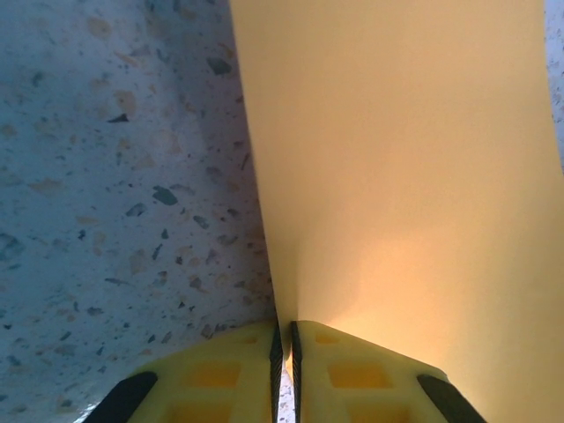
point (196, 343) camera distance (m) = 0.083
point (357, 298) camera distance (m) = 0.100
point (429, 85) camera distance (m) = 0.086
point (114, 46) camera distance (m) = 0.055
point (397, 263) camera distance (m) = 0.103
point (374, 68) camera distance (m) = 0.077
